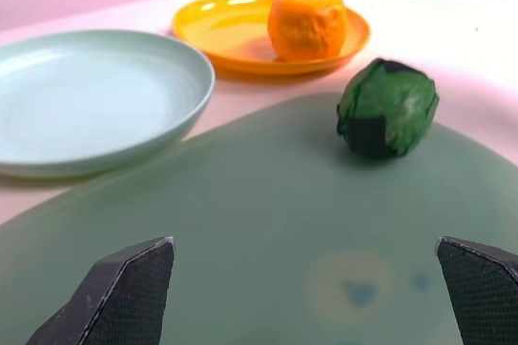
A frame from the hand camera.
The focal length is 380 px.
the green ball @ (386,106) est. width (mm): 56
sensor-to-green ball @ (386,106) distance (mm): 215
distance from camera to the orange ball @ (309,24) (mm): 312
depth reading for the yellow-orange plate @ (235,27) (mm): 402
